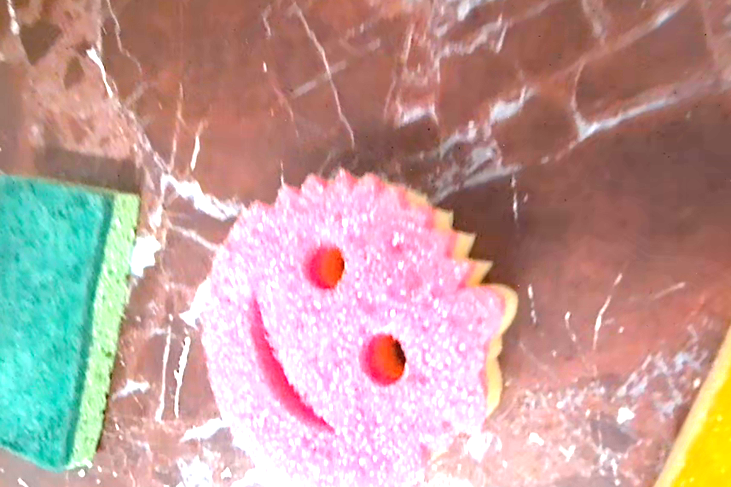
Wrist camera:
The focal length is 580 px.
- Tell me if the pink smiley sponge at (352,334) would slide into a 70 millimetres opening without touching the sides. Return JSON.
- {"value": false}
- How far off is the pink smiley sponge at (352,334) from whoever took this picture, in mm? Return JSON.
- {"value_mm": 190}
